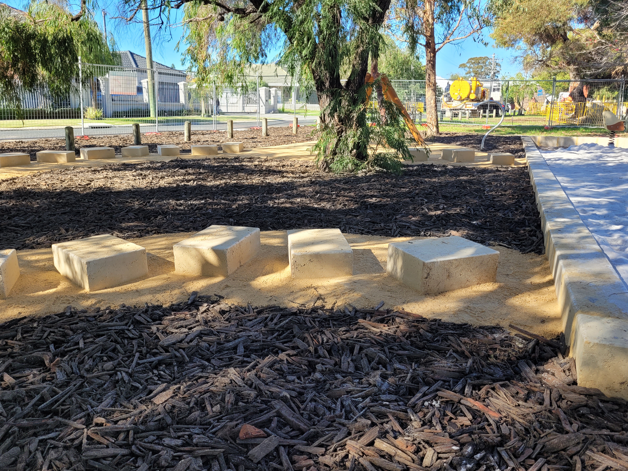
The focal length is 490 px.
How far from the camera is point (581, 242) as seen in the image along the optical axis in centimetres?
392

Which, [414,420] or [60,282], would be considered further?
[60,282]

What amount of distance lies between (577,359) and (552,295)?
47.8 inches

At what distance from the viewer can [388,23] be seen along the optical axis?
1736 cm

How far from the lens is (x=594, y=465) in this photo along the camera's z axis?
1.96 meters

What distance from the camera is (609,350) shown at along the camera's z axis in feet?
7.75

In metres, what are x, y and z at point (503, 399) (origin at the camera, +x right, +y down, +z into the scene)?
(0.91, 0.79, 2.37)

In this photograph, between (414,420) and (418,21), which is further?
(418,21)

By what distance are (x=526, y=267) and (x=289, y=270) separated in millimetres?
2048

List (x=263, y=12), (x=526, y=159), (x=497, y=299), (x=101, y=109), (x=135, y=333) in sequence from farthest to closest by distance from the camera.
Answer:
(x=101, y=109)
(x=526, y=159)
(x=263, y=12)
(x=497, y=299)
(x=135, y=333)

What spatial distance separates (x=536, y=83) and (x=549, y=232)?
24117 millimetres

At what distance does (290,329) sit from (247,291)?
0.76 meters

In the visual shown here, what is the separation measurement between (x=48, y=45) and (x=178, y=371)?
31.3 ft

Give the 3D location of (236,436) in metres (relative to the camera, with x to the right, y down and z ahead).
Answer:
(-0.33, 0.86, 2.11)

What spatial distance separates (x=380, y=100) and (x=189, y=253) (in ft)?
25.7

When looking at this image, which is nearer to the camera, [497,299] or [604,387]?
[604,387]

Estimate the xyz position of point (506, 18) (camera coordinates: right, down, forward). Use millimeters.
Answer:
(10057, -11331, 25642)

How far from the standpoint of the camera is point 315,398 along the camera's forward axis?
7.82 feet

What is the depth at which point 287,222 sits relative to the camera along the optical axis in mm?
5739

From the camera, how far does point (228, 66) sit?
12.2 meters

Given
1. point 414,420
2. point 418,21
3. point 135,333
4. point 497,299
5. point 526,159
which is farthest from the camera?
point 418,21

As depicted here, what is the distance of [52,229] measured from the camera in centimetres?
539

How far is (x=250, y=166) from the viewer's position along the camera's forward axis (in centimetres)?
1042
